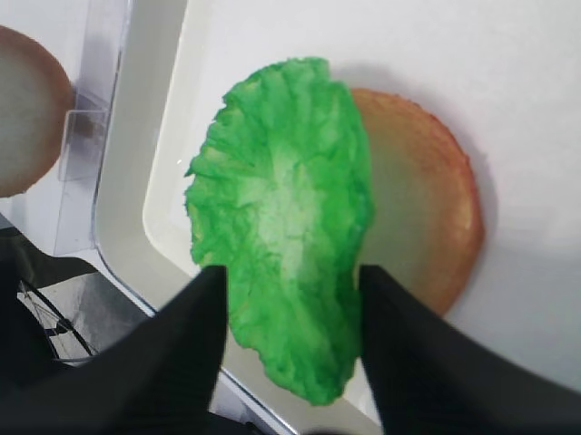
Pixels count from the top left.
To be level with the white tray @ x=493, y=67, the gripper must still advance 0.046 meters.
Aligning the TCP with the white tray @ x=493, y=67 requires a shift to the right.
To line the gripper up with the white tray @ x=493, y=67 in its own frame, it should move 0.066 meters right and 0.056 meters up.
